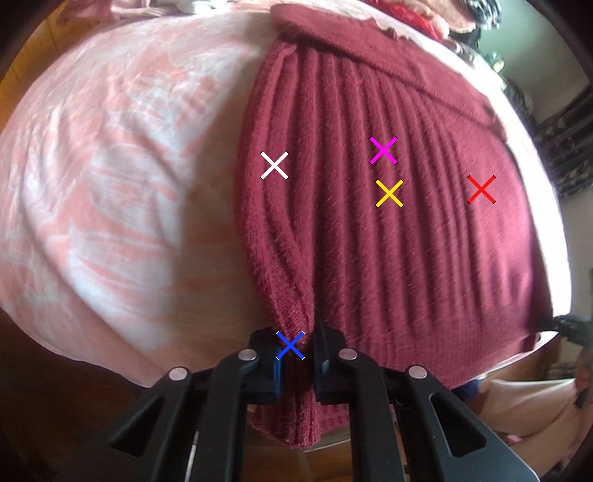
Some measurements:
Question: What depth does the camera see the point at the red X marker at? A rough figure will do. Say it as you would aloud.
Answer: Eight inches.

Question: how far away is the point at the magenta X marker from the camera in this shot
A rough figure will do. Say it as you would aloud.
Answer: Seven inches.

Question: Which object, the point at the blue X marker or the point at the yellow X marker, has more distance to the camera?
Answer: The point at the yellow X marker.

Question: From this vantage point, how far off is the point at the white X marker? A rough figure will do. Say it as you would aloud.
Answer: Six inches.

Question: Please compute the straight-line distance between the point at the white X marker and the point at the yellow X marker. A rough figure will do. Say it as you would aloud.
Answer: Four inches.

